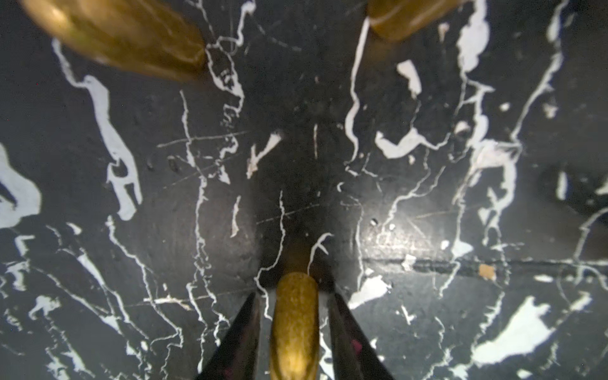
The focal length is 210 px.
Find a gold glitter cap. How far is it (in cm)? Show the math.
Location: (295, 326)
Edges: (272, 324), (319, 325)
Span in the image = sqrt((319 - 272)**2 + (325 - 324)**2) = 47 px
True span ~ 1.8 cm
Distance from the camera = focal length * true span / span in the image = 210 * 1.8 / 47 = 8.0 cm
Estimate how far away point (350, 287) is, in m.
0.10
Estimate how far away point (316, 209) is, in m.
0.08
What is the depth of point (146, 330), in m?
0.11
